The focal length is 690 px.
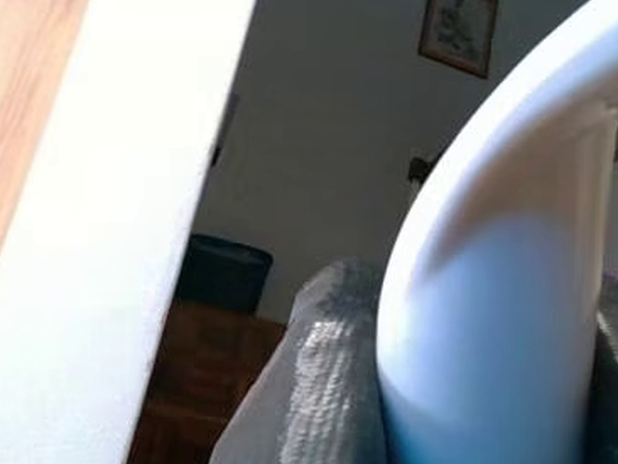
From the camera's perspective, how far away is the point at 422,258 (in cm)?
6.0

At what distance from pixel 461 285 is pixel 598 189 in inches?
0.58

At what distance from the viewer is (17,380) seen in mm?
581

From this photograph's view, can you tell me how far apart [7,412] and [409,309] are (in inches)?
23.33

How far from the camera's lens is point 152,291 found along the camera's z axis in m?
0.634

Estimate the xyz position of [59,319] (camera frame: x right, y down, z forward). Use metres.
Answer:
(-0.217, 0.077, 0.605)

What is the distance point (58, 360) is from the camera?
23.40 inches

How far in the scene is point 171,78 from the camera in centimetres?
70.4

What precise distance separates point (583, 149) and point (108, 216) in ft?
2.056

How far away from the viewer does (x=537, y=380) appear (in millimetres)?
60

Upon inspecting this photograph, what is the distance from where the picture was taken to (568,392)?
0.061m

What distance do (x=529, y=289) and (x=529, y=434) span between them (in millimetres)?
14

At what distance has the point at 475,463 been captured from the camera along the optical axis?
6.2 centimetres

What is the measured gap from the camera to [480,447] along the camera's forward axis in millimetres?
61

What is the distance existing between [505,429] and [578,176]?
0.078ft

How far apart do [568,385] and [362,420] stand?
0.019 metres

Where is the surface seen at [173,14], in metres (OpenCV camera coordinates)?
(-0.139, -0.225, 0.727)

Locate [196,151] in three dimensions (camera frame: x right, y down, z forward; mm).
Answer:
(-110, -80, 688)
